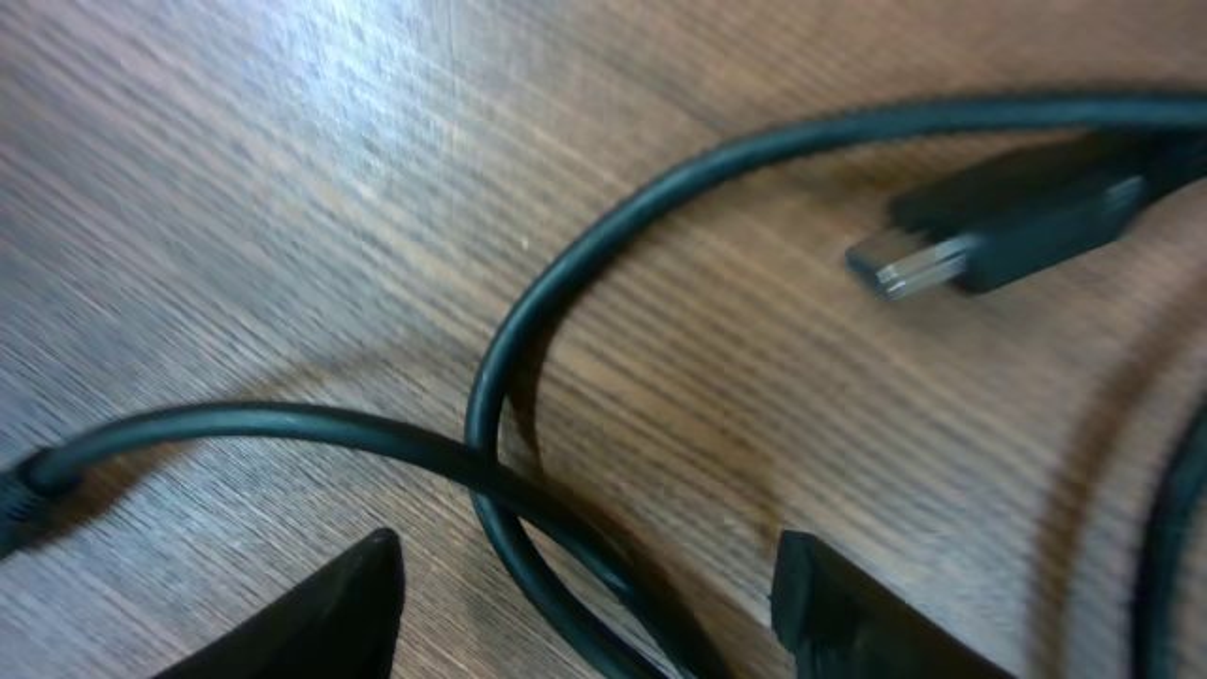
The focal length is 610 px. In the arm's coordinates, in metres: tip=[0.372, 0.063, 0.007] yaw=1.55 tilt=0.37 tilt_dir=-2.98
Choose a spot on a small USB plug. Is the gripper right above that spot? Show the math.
Small USB plug: at (1008, 217)
Going straight down, the gripper lands at: (601, 534)
Error right in the picture ~ 0.062 m
Error up in the picture ~ 0.053 m
Picture right, in the arm's axes = (cos(yaw), sin(yaw)) = (cos(1.55), sin(1.55)) = (0.021, 1.000)
Picture up, in the arm's axes = (-sin(yaw), cos(yaw)) = (-1.000, 0.021)
Move = error right * picture right + error up * picture up = 0.062 * (0.021, 1.000) + 0.053 * (-1.000, 0.021) = (-0.052, 0.063) m
Goal = tip + move = (0.372, 0.063) + (-0.052, 0.063) = (0.320, 0.126) m
Distance to move = sqrt((-0.052)**2 + 0.063**2) = 0.082 m
Lined up (within 0.02 m)? 0.082 >= 0.02, so no
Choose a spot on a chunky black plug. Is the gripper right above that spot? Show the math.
Chunky black plug: at (27, 500)
Going straight down, the gripper lands at: (601, 534)
Error right in the picture ~ -0.114 m
Error up in the picture ~ 0.000 m
Picture right, in the arm's axes = (cos(yaw), sin(yaw)) = (cos(1.55), sin(1.55)) = (0.021, 1.000)
Picture up, in the arm's axes = (-sin(yaw), cos(yaw)) = (-1.000, 0.021)
Move = error right * picture right + error up * picture up = -0.114 * (0.021, 1.000) + 0.000 * (-1.000, 0.021) = (-0.002, -0.114) m
Goal = tip + move = (0.372, 0.063) + (-0.002, -0.114) = (0.370, -0.051) m
Distance to move = sqrt((-0.002)**2 + (-0.114)**2) = 0.114 m
Lined up (within 0.02 m)? 0.114 >= 0.02, so no
